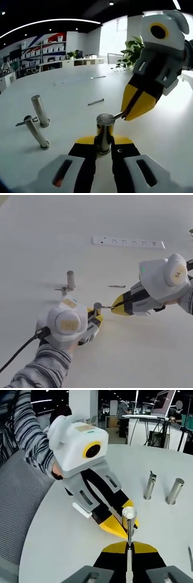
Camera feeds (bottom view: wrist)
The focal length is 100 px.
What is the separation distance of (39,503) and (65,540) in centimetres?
16.6

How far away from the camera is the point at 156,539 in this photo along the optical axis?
0.137 meters

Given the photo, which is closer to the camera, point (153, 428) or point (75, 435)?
point (75, 435)

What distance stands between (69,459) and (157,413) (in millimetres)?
702

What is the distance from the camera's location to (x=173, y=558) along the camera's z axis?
102 mm

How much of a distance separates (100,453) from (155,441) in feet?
8.714

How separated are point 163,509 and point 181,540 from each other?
0.260ft

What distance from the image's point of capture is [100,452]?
0.467 feet

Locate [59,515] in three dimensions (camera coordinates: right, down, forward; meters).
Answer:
(-0.086, 0.062, 0.214)

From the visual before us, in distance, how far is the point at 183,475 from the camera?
10.09 inches

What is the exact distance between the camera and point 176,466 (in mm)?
300

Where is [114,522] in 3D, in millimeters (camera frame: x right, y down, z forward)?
(23, 50, 135)

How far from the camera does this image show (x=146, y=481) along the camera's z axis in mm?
255

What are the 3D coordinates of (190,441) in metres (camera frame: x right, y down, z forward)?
(1.914, -1.085, 1.362)

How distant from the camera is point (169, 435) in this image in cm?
140.0

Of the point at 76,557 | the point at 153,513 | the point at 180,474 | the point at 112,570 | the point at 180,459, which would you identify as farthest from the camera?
the point at 180,459

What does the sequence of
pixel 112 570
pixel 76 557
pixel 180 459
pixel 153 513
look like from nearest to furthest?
pixel 112 570 < pixel 76 557 < pixel 153 513 < pixel 180 459

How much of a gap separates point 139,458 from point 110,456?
116 millimetres

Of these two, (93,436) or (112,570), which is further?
(93,436)

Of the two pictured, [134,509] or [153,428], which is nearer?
[134,509]

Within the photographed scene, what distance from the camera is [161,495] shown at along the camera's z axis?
0.210 m

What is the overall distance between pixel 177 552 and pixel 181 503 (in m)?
0.125

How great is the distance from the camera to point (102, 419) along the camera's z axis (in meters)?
4.323
